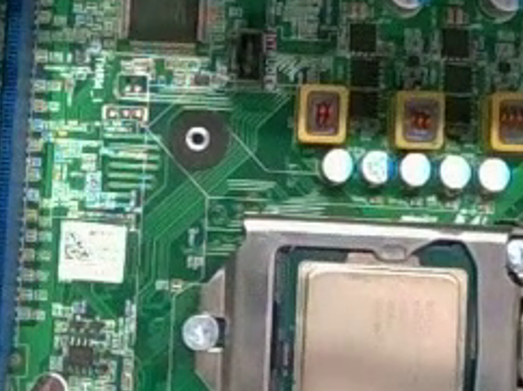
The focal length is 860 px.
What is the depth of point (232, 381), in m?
0.17
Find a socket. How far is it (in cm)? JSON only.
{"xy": [517, 355], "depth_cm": 16.4}
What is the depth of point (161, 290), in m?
0.17
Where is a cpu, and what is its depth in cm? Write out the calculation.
Position in the image: (381, 342)
Opposite edges: (296, 339), (463, 349)
Span in the image = √((463 − 296)² + (349 − 339)²) = 167 px
Physical span ≈ 3.1 cm
Distance from the camera = focal length × physical span ÷ span in the image = 860 × 3.1 ÷ 167 = 16.0 cm
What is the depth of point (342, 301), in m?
0.16
